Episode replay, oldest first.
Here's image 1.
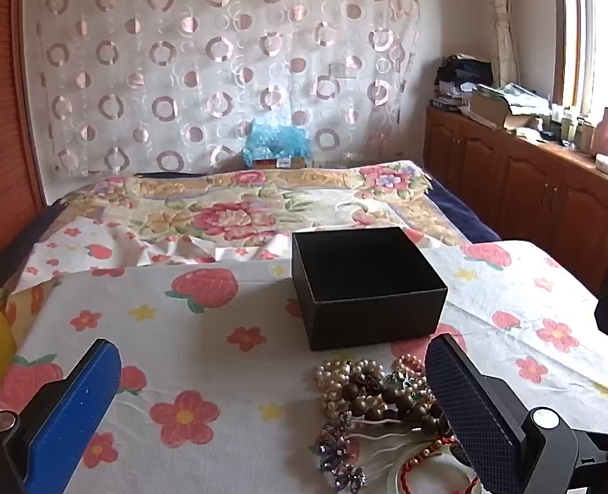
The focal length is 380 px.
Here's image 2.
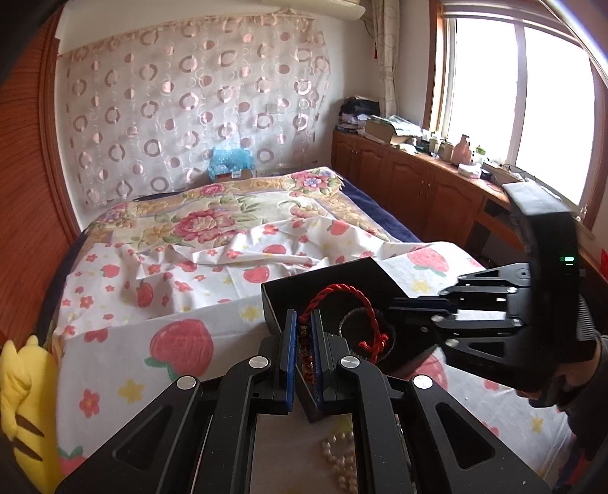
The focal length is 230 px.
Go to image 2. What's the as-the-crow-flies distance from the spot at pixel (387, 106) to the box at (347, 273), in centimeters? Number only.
204
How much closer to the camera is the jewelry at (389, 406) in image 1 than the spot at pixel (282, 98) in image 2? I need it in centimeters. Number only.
134
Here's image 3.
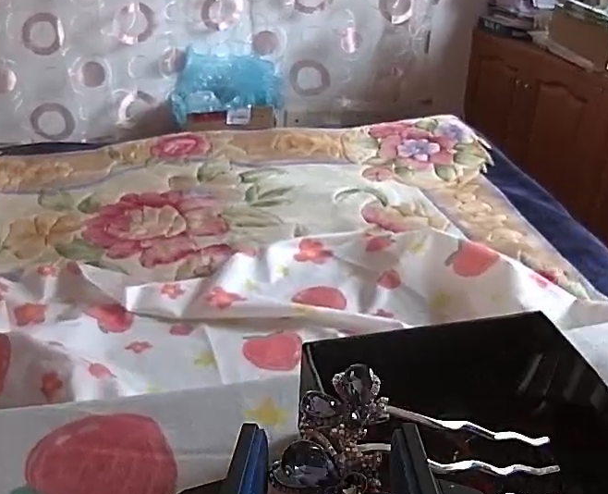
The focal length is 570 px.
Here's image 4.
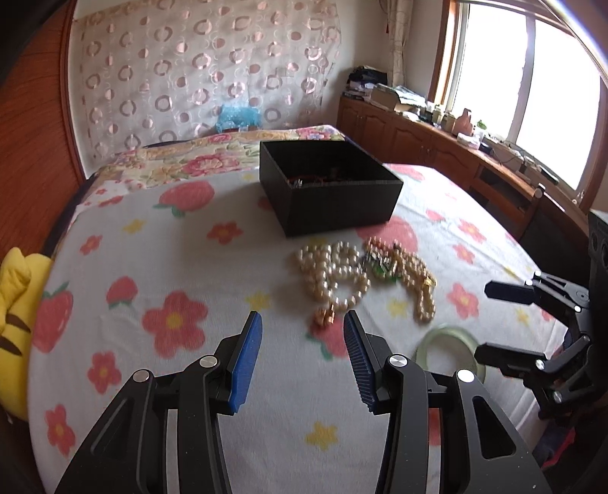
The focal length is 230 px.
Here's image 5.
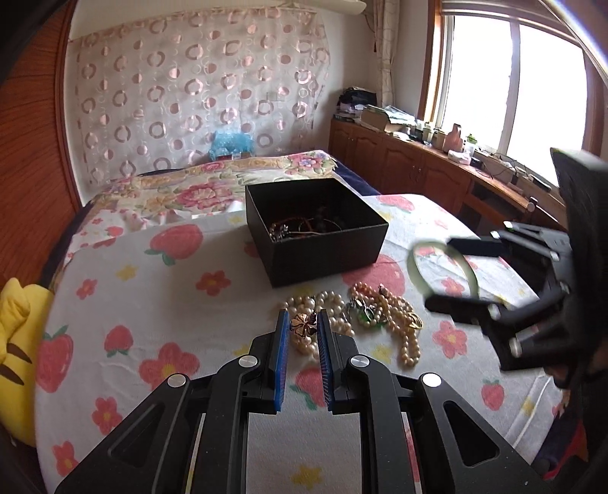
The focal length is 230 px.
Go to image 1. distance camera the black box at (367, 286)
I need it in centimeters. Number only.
41
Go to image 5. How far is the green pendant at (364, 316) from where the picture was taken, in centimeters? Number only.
20
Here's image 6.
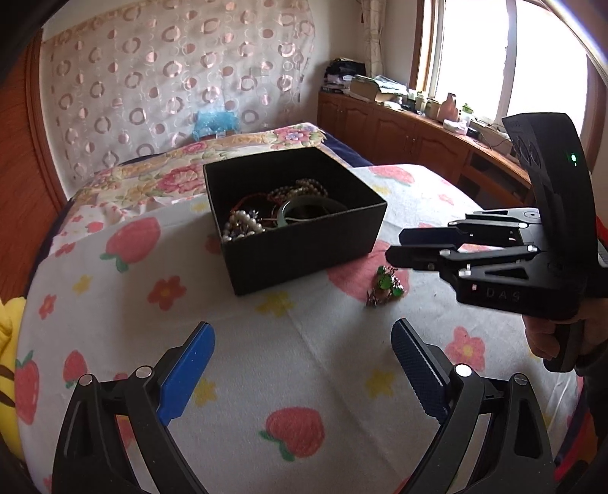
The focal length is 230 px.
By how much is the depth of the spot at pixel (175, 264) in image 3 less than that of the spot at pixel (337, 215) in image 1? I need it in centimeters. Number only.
35
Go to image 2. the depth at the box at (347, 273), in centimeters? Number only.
25
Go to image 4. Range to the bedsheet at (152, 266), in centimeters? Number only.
18
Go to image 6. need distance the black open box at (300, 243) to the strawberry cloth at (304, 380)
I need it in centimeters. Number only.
9
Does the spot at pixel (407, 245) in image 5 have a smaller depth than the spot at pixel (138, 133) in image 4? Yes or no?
Yes
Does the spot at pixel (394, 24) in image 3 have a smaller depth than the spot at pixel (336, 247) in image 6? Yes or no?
No
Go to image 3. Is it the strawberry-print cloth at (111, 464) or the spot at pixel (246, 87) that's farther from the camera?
spot at pixel (246, 87)
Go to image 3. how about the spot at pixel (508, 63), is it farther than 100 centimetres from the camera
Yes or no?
Yes
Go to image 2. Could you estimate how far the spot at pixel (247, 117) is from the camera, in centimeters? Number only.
163
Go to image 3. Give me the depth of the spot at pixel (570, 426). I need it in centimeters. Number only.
24
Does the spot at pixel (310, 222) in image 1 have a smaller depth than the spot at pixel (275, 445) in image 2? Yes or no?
No
